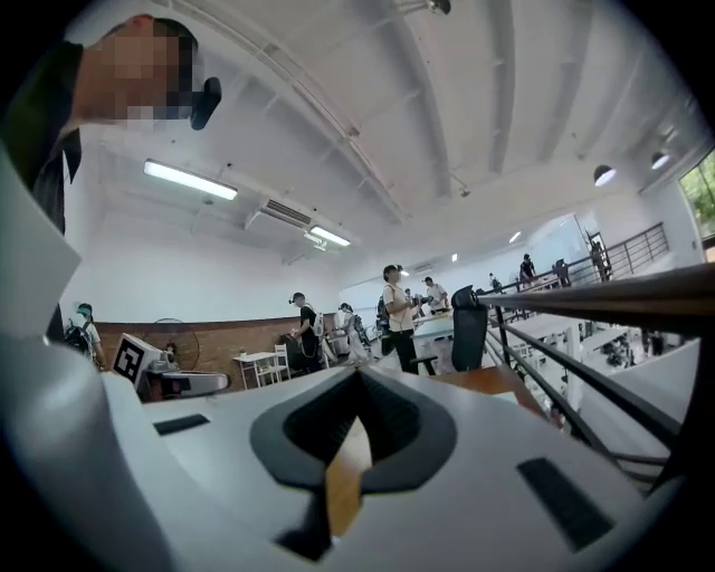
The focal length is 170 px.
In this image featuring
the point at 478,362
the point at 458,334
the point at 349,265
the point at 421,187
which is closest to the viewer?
the point at 478,362

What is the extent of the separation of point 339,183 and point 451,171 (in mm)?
2305

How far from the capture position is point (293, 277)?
3.961 meters

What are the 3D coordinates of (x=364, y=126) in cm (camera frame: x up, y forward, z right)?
(211.7, 185.5, 9.9)

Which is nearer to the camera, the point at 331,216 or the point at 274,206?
the point at 274,206

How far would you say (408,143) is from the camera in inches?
87.48

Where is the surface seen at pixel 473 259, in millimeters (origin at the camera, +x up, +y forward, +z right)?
(671, 5131, 4002)

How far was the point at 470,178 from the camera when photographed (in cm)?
313.7

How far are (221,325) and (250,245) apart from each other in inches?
68.43

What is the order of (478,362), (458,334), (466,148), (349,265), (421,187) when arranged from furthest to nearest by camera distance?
(349,265) > (421,187) > (466,148) > (458,334) > (478,362)

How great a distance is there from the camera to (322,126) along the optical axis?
1.625 m

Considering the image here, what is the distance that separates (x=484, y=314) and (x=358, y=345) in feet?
11.506

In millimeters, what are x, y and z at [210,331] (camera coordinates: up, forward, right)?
(-881, 2226, -2478)

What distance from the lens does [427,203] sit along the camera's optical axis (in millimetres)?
3831

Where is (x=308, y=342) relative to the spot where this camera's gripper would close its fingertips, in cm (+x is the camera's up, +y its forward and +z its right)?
(-105.4, 265.7, -84.4)

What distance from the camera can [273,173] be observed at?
2.137 m

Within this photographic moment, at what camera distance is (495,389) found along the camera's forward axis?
16.90 inches

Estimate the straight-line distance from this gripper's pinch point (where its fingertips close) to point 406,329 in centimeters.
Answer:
201.2

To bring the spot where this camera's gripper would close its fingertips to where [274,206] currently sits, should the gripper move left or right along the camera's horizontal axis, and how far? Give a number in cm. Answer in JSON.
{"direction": "left", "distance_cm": 115.3}

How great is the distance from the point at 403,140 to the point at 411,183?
107.5cm

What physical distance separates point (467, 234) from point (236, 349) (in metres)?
5.318

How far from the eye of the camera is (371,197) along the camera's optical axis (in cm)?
320.8

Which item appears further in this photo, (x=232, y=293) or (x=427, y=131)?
(x=232, y=293)

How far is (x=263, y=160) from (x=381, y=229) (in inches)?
127.88

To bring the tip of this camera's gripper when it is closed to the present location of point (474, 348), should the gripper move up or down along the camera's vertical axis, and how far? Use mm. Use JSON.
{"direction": "down", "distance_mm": 397}

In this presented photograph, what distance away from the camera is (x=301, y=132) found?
1686 millimetres
